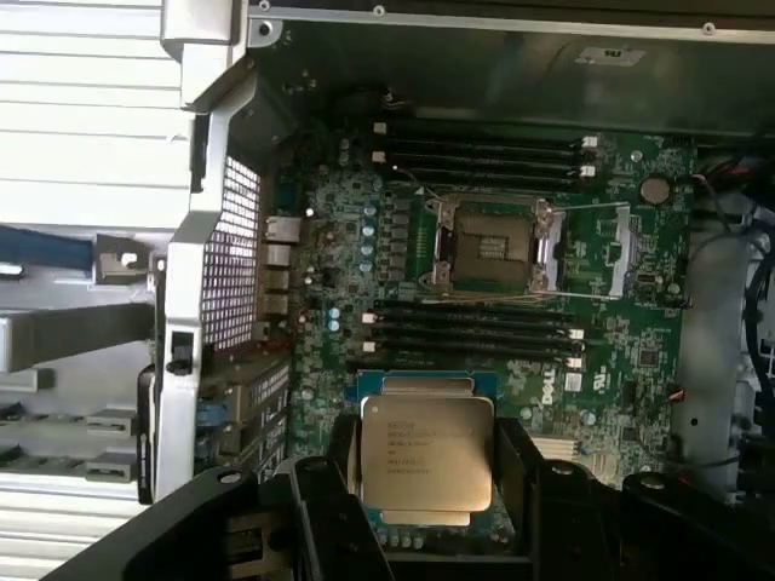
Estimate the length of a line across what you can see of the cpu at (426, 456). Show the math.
Actual size ≈ 4.2 cm
Endpoints: (425, 524), (428, 378)
Size in pixels = √((428 - 425)² + (524 - 378)²) = 146 px
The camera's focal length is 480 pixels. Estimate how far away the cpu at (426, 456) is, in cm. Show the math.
Distance = focal length · actual size / size in pixels = 480 · 4.2 / 146 = 13.8 cm
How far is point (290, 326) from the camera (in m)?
0.361
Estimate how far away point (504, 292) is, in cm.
35.6
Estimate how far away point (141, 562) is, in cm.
7.1
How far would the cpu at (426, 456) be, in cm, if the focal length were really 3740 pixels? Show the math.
Distance = focal length · actual size / size in pixels = 3740 · 4.2 / 146 = 107.6 cm
